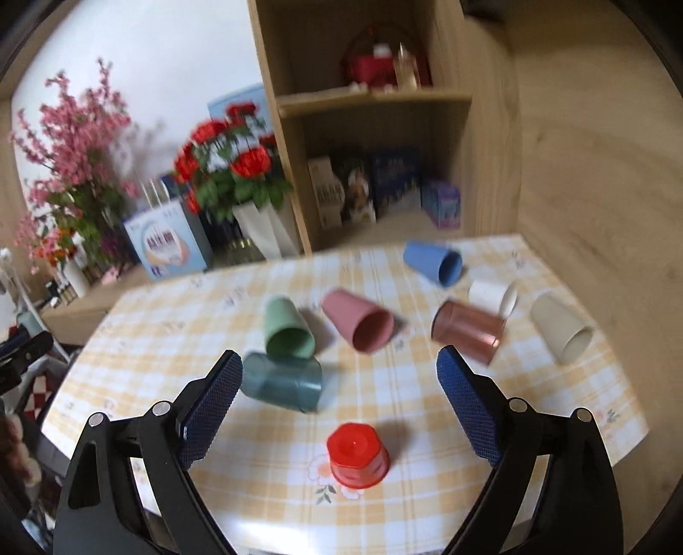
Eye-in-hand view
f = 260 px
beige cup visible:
Y
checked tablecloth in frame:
Y
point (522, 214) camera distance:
52 cm
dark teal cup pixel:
(282, 382)
